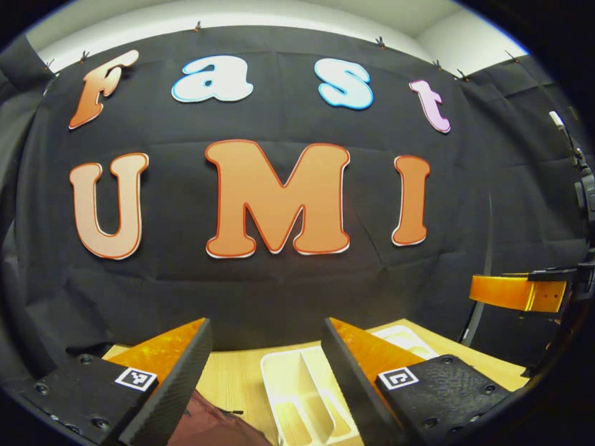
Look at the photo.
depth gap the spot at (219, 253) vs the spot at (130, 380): 48.2 centimeters
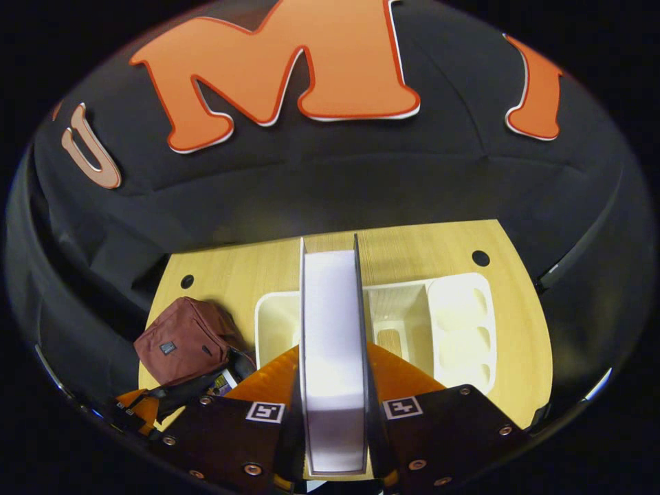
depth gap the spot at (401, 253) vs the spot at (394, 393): 44.9 centimeters
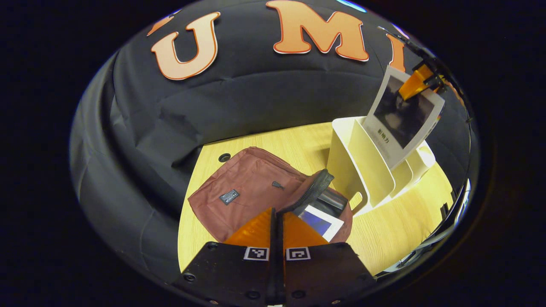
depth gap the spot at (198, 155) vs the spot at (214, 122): 8.7 centimeters
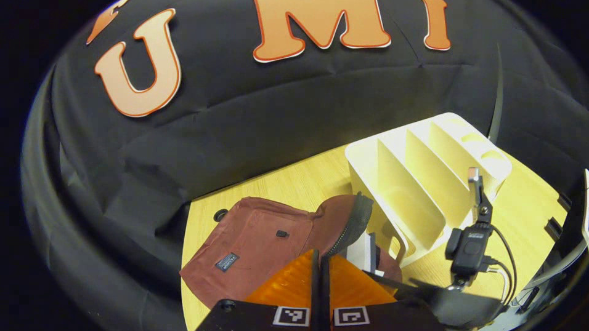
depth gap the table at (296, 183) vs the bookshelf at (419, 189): 32.0 centimeters
